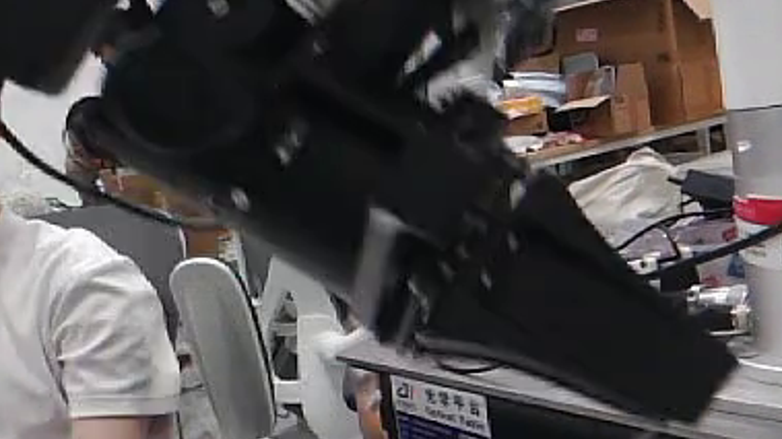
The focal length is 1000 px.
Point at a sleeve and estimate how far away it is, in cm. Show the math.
Pixel: (118, 361)
Edges: (93, 254), (128, 415)
Apparent span = √((128 - 93)² + (415 - 254)²) = 165 px
Physical span ≈ 16.3 cm
Distance = focal length × physical span / apparent span = 1000 × 16.3 / 165 = 98.8 cm
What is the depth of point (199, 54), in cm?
25.1
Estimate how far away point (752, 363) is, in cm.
55.3
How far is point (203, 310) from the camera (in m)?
1.04
